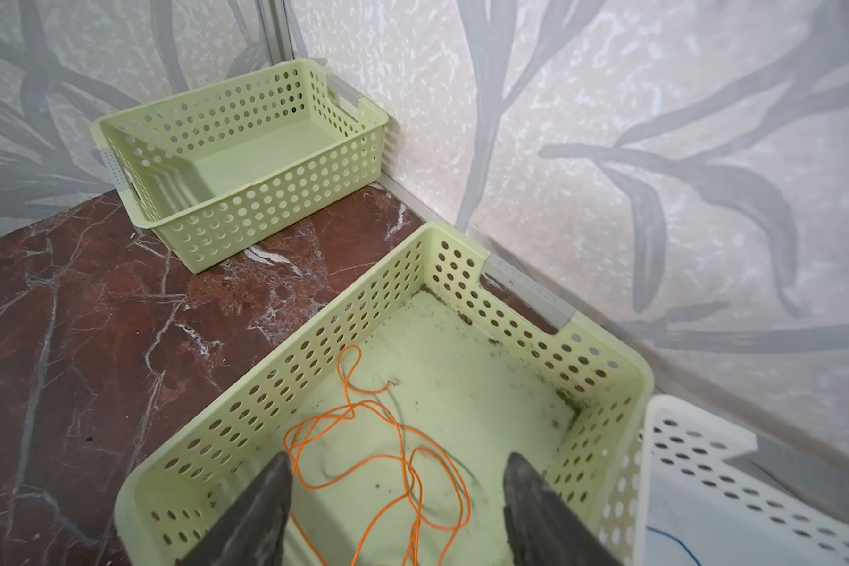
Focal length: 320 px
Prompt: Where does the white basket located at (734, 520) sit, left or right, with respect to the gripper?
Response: right

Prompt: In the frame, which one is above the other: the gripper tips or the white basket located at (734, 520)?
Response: the gripper tips

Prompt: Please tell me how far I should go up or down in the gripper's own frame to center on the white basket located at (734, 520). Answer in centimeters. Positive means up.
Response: -17.2

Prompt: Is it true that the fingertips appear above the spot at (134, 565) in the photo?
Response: yes

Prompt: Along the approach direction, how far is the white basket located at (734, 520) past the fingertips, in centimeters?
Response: 7.8

